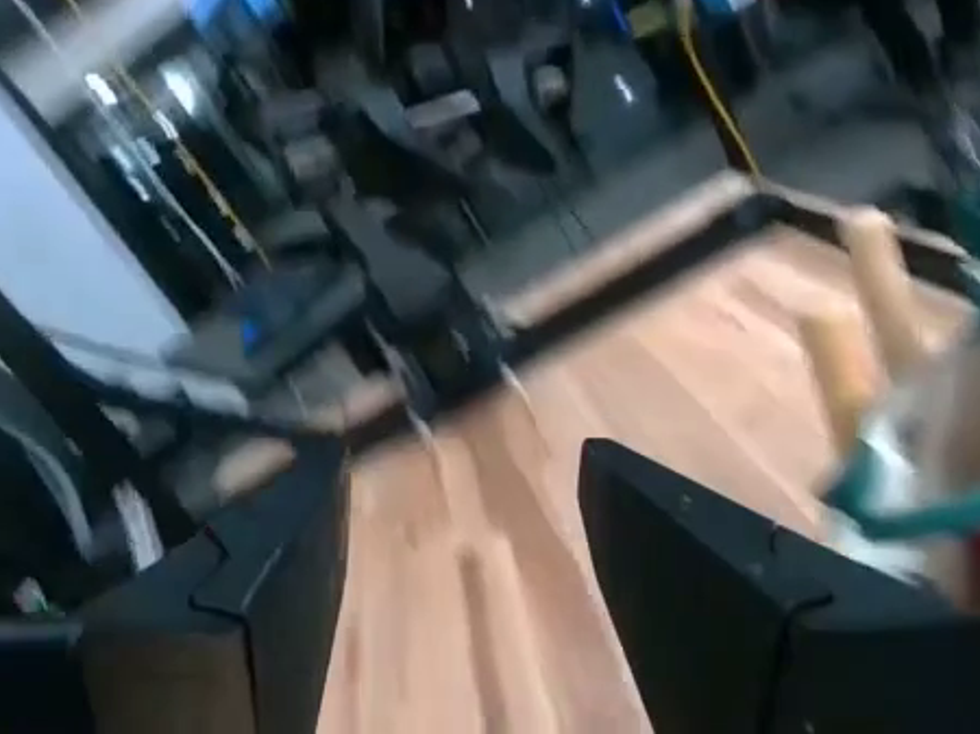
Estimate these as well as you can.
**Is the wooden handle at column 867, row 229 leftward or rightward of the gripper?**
right

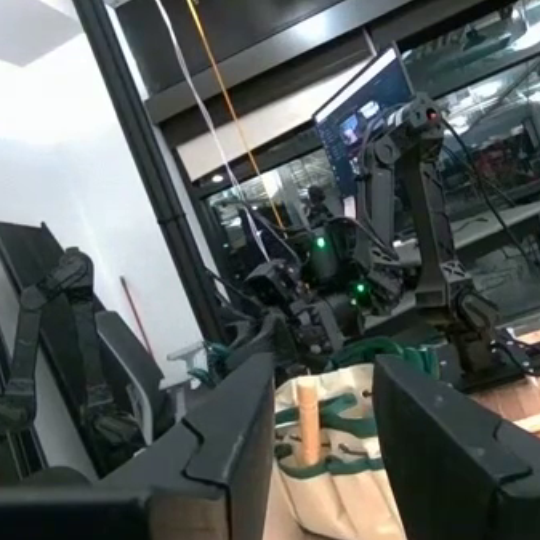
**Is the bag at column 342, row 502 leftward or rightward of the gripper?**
right

